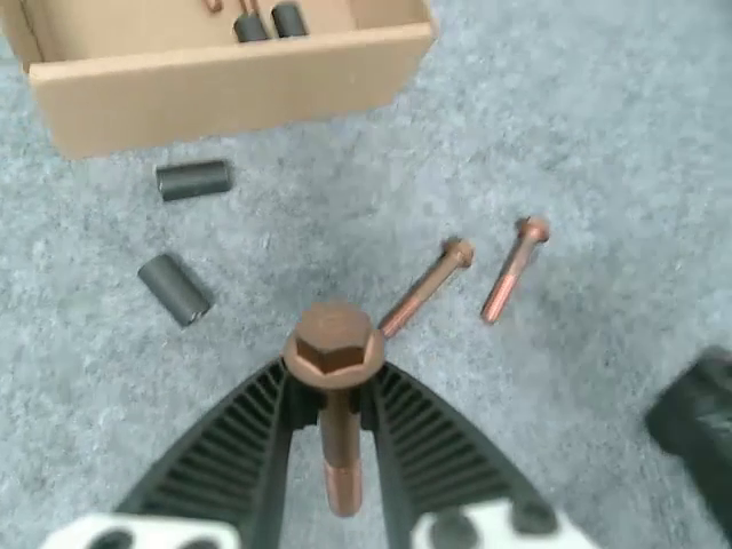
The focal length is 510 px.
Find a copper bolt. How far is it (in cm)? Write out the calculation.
Pixel: (532, 228)
Edges: (481, 312), (540, 219)
Size in pixels = sqrt((540 - 481)^2 + (312 - 219)^2) = 110 px
True size: about 7.1 cm
Depth = focal length * true size / size in pixels = 510 * 7.1 / 110 = 32.9 cm
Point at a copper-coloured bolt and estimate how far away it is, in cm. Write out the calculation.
Pixel: (459, 251)
Edges: (380, 325), (469, 242)
Size in pixels = sqrt((469 - 380)^2 + (325 - 242)^2) = 122 px
True size: about 7.3 cm
Depth = focal length * true size / size in pixels = 510 * 7.3 / 122 = 30.5 cm
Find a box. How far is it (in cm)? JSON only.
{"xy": [128, 73], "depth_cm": 21.2}
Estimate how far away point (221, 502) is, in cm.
7.7
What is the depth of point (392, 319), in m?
0.286
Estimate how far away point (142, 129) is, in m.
0.255
